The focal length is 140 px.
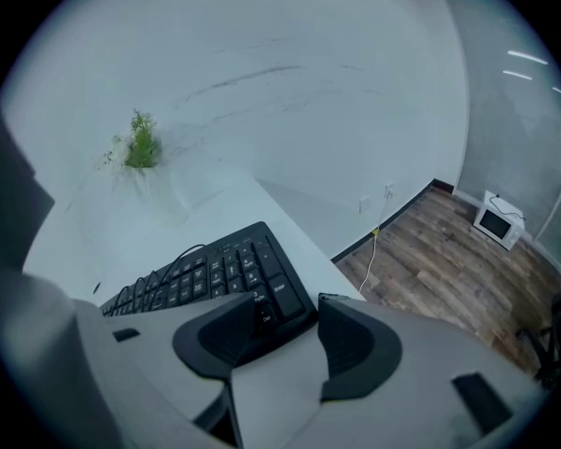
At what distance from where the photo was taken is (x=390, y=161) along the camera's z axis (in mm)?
714

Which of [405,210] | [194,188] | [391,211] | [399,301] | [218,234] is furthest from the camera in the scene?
[405,210]

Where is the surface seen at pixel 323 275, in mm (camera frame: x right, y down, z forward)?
(43, 52, 133)

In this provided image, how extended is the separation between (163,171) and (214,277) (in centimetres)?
43.1

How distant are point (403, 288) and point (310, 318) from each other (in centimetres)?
100.3

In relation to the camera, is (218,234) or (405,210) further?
(405,210)

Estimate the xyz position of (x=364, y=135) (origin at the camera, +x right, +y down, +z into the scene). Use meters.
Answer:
(0.406, -0.436, 0.561)

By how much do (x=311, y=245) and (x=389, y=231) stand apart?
4.108 feet

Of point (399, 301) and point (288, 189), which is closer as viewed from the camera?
point (288, 189)

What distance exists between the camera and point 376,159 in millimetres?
661

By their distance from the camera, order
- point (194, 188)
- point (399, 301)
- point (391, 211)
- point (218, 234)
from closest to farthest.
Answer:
point (218, 234), point (194, 188), point (399, 301), point (391, 211)

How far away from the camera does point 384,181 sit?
0.78 meters

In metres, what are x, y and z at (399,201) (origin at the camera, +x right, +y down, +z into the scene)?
(1.030, -0.205, 0.989)

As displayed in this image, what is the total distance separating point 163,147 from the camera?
32.9cm

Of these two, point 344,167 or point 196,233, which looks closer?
point 196,233

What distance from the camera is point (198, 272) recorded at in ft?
0.48

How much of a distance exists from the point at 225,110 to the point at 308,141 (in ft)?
1.02

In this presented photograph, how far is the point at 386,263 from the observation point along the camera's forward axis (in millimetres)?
848

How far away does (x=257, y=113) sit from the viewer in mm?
384

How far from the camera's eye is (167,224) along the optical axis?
0.42 metres

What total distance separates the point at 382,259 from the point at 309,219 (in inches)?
27.48

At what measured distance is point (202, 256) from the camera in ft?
0.53

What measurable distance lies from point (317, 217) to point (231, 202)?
0.47 meters
